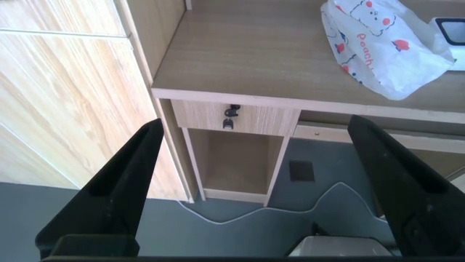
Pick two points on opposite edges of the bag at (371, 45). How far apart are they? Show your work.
Physical span ~ 19.6 cm
Edge pixels: (340, 65), (417, 17)
Apparent span = sqrt((417 - 340)**2 + (65 - 17)**2) = 91 px
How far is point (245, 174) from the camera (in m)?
1.03
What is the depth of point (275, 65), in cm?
54.9
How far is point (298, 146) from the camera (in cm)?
126.3
